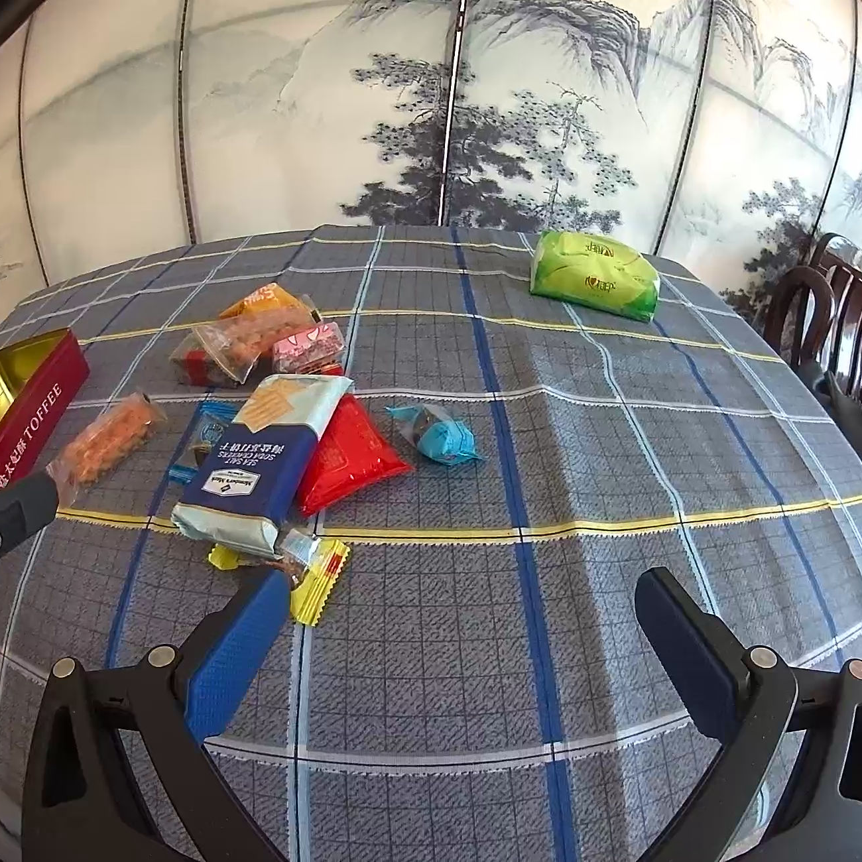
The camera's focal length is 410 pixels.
gripper aperture needed for the small blue packet at 443,438?
Answer: 26 millimetres.
How long is the small blue packet at 443,438 in reality?
Answer: 48 millimetres.
